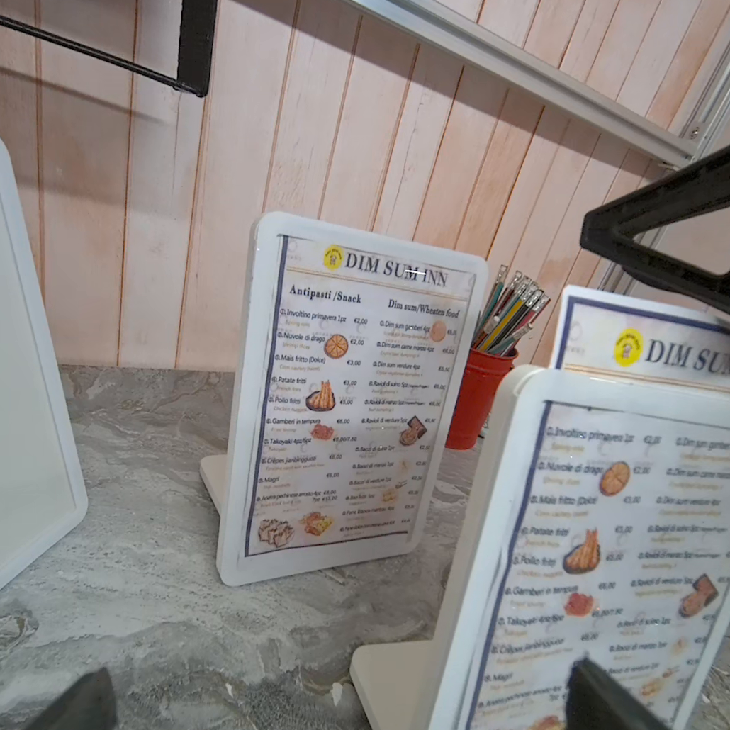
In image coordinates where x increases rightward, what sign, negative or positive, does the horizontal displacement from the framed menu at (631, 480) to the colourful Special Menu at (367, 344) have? negative
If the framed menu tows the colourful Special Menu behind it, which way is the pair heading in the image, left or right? right
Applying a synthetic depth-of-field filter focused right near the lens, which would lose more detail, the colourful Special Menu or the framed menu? the colourful Special Menu
